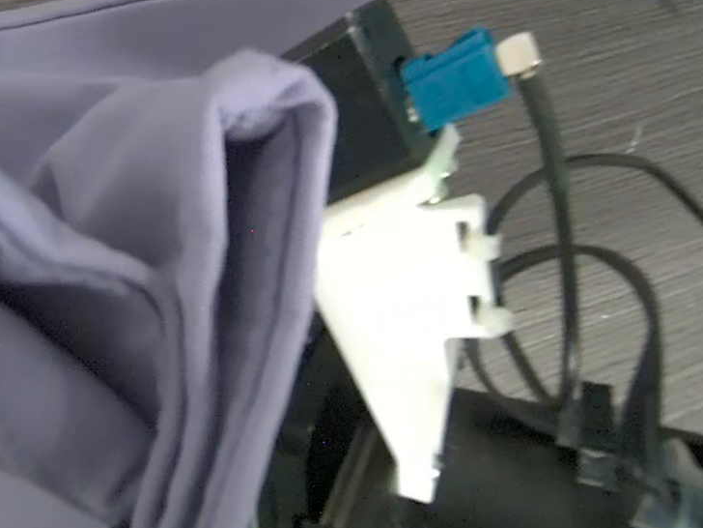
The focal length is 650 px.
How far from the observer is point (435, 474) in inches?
5.97

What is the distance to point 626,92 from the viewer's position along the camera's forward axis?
316 millimetres

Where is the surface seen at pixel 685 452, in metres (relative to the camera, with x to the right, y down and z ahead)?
(0.065, 0.036, 0.166)

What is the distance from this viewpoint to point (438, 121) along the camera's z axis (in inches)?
5.29

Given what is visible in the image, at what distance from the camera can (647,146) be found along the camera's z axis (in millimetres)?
321

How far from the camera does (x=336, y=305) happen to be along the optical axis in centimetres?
13.9

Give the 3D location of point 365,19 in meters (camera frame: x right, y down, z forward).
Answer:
(0.002, -0.044, 0.128)

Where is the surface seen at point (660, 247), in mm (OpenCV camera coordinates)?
(122, -9, 323)

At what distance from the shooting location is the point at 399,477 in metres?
0.149

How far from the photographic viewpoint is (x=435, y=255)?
0.145 m

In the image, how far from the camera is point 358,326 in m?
0.141

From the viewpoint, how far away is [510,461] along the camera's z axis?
157mm
